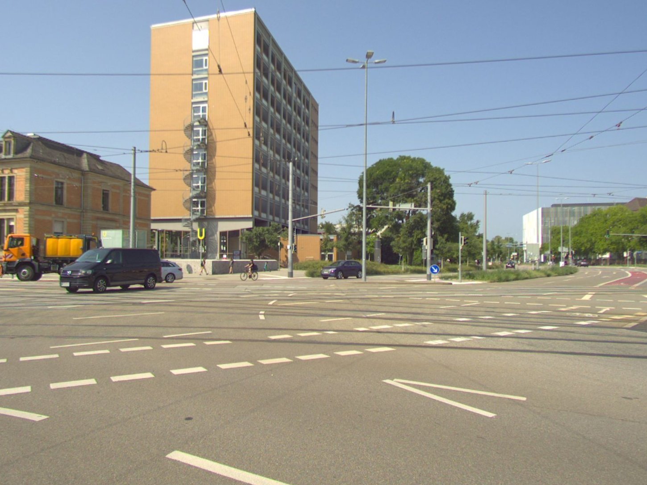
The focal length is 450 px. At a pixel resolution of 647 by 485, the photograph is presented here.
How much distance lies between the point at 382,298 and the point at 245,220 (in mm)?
49969

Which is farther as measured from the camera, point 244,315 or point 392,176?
point 392,176

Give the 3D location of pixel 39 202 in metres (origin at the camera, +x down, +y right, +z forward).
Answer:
(-3.90, -28.34, 42.24)

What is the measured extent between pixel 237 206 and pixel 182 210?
941 centimetres

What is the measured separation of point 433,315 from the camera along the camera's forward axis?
1286cm

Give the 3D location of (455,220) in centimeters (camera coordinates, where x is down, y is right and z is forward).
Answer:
(-357, 2213, 7763)

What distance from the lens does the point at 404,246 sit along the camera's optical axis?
56.4 meters

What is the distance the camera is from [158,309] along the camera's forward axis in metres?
13.2

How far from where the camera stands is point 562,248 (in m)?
81.3

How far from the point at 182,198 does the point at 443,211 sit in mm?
41494

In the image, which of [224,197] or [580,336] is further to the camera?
[224,197]

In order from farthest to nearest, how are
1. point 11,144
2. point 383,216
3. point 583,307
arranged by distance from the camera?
point 383,216, point 11,144, point 583,307

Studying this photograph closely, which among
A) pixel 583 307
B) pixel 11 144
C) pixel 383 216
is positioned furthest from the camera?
pixel 383 216

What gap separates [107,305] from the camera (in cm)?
1414

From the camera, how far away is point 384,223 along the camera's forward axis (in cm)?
7974

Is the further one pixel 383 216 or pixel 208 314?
pixel 383 216

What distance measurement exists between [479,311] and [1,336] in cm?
1275

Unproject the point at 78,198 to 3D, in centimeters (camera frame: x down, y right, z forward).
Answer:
(-472, -2718, 4735)

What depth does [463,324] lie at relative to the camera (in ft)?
36.2

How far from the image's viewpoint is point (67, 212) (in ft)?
150

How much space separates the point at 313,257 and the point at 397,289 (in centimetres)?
4429

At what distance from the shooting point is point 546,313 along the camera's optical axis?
46.0ft

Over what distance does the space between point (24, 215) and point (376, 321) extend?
42704mm
